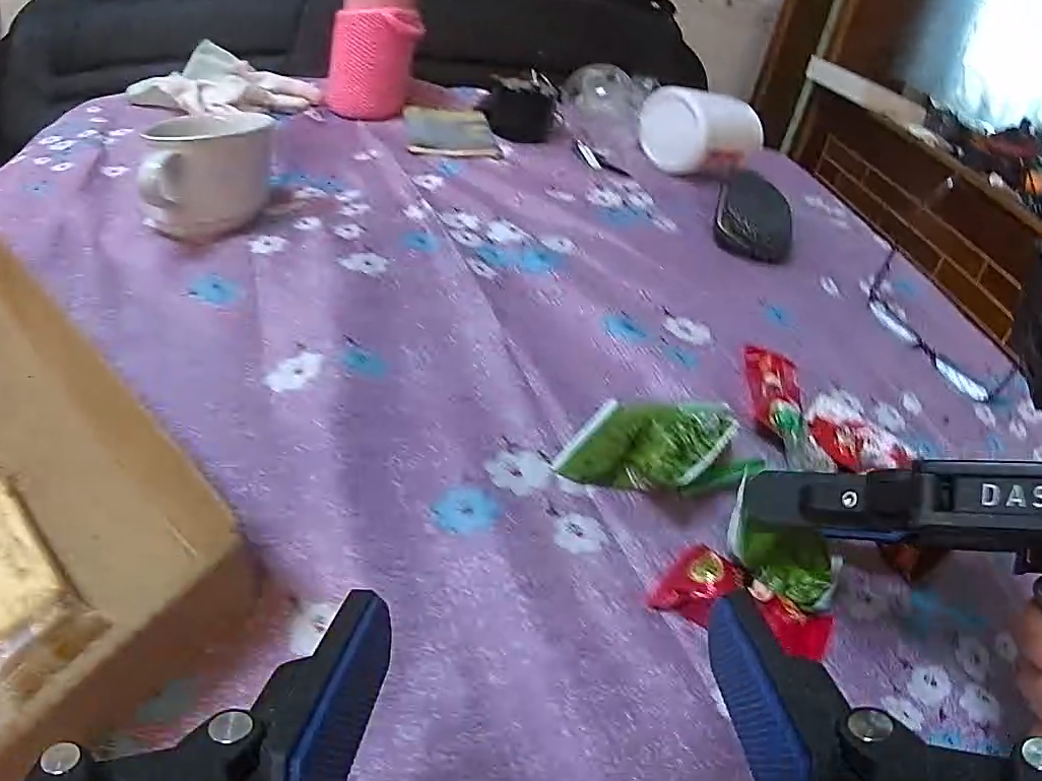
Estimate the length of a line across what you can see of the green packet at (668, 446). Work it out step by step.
Actual span ~ 6.5 cm
Edges: (567, 443), (725, 448)
Span in pixels = sqrt((725 - 567)**2 + (448 - 443)**2) = 158 px
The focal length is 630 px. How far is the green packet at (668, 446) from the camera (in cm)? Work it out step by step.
Distance = focal length * actual span / span in pixels = 630 * 6.5 / 158 = 25.9 cm
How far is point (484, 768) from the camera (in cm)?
16.1
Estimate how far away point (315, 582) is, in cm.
19.2
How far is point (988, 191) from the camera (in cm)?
85.3
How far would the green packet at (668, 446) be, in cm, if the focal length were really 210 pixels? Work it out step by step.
Distance = focal length * actual span / span in pixels = 210 * 6.5 / 158 = 8.6 cm
